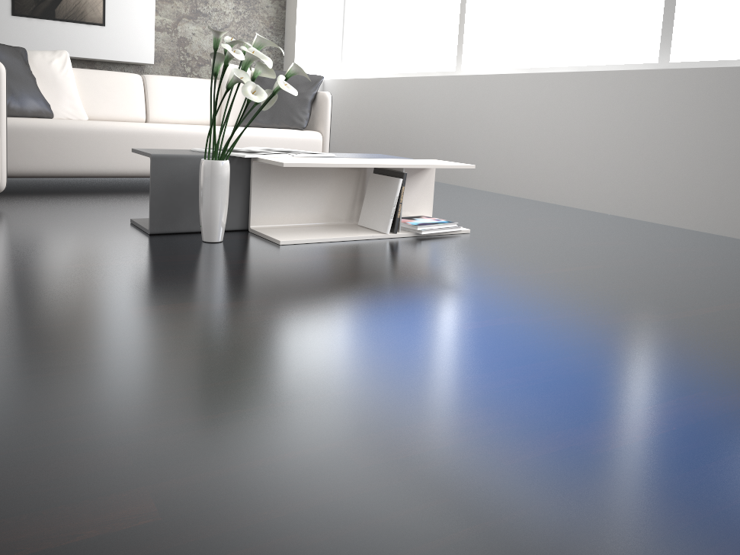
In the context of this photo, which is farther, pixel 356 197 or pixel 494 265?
pixel 356 197

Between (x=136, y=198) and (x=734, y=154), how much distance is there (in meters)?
3.12

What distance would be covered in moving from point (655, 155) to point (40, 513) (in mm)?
3669

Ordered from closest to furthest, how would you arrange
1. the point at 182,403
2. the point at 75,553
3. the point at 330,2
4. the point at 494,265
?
the point at 75,553 < the point at 182,403 < the point at 494,265 < the point at 330,2

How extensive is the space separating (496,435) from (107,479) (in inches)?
23.4

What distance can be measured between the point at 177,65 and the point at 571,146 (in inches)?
163

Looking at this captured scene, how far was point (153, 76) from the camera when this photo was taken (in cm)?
454

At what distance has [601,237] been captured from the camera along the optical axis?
3.20 m

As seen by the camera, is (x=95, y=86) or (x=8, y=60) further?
(x=95, y=86)

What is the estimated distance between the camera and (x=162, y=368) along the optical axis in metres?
1.33

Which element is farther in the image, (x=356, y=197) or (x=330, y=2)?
(x=330, y=2)

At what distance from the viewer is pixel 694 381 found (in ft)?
4.71

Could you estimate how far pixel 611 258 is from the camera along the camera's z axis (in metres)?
2.69

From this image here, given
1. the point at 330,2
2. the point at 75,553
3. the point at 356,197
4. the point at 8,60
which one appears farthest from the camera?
the point at 330,2

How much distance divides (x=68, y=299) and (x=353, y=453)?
1025 millimetres

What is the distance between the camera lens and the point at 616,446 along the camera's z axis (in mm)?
1131

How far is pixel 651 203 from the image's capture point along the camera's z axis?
3823mm

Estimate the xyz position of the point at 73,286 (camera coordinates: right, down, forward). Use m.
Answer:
(-0.81, 0.02, 1.85)

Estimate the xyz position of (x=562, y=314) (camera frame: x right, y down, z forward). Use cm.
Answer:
(53, 10, 187)

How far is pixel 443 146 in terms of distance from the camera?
5.40 metres

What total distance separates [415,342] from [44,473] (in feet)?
2.72

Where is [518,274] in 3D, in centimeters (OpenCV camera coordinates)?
(51, -1, 232)

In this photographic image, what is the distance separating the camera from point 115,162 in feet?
12.8
